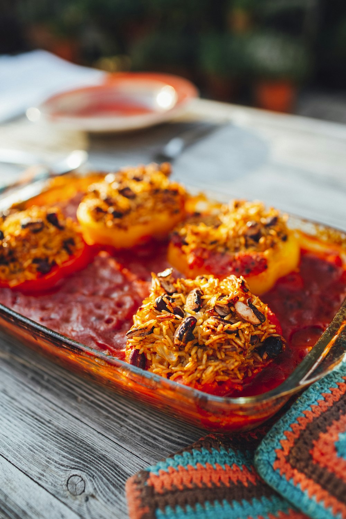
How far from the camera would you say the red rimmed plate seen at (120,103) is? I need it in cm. 87.7 cm
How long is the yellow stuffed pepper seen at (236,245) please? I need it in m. 0.095 m
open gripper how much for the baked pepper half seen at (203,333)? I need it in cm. 9.3 cm
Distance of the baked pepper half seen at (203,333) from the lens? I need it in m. 0.414 m
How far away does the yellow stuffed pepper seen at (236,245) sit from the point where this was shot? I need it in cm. 49.4 cm
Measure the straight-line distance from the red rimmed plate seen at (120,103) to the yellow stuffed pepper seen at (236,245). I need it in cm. 44.3 cm
